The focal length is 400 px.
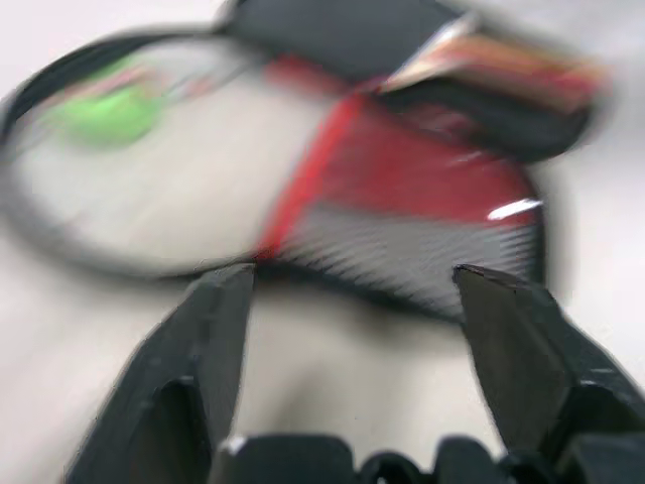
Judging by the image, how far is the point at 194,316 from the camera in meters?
0.072

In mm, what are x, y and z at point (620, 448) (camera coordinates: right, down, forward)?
(40, 28, 53)

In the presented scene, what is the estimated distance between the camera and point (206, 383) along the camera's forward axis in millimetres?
65

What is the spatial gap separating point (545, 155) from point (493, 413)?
14.5cm

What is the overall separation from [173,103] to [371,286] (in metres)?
0.135

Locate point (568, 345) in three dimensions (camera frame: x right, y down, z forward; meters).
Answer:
(0.041, 0.017, 0.066)

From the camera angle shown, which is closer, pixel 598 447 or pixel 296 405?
pixel 598 447

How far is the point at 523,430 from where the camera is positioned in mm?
72

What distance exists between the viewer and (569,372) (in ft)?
0.203

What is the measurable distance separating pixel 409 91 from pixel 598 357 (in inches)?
6.70

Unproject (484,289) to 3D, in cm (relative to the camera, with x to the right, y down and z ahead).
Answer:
(3.7, 1.1, 9.2)

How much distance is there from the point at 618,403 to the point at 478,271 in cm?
4.3

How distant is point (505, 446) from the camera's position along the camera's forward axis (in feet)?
0.255

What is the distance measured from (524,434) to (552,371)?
1.5 cm

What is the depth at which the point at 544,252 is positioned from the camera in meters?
0.149

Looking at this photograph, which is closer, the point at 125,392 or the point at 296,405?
the point at 125,392

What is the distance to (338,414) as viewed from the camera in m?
0.109

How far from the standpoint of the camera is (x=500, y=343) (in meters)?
0.081

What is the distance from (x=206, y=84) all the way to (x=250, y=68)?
27 millimetres

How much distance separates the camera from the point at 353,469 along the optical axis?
0.184ft
